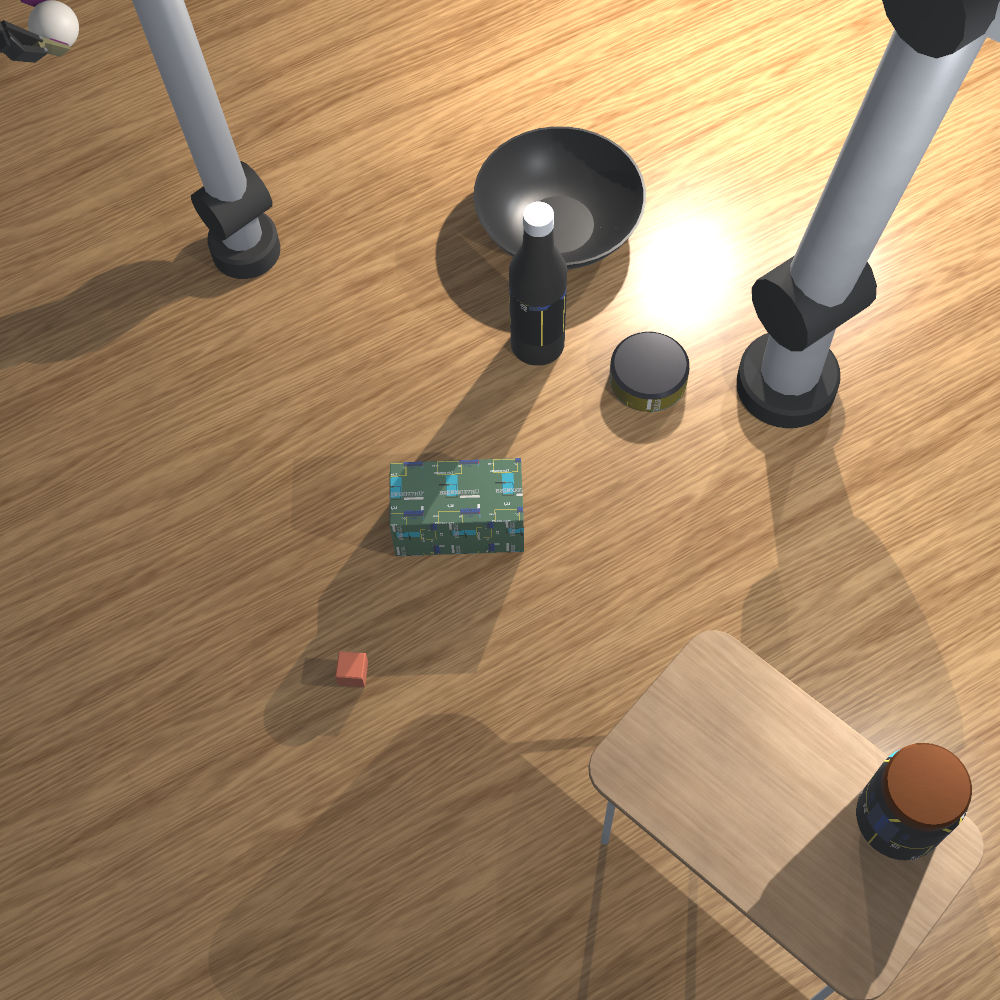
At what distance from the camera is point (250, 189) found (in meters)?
1.597

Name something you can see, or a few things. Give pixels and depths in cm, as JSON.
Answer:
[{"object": "bowl", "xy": [569, 182], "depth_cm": 172.9}, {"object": "ball", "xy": [54, 22], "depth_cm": 169.7}]

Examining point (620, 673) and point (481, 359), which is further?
point (481, 359)

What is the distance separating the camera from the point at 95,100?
181.1 cm

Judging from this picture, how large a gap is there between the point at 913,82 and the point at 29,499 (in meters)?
0.981

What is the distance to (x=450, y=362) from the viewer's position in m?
1.634

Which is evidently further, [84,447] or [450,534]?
[84,447]

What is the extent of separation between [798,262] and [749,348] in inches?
8.47

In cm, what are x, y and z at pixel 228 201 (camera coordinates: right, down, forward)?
(-29.1, -32.0, 158.9)

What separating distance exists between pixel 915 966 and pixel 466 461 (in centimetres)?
63.5

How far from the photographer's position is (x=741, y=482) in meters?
1.562

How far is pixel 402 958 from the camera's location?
4.437ft

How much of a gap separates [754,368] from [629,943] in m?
0.611

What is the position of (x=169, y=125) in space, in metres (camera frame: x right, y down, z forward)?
(-0.399, -0.452, 1.791)

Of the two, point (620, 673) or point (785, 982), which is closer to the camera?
point (785, 982)

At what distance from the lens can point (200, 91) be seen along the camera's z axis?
1.463 metres

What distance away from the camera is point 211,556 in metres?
1.535

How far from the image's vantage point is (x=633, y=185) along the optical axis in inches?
66.25
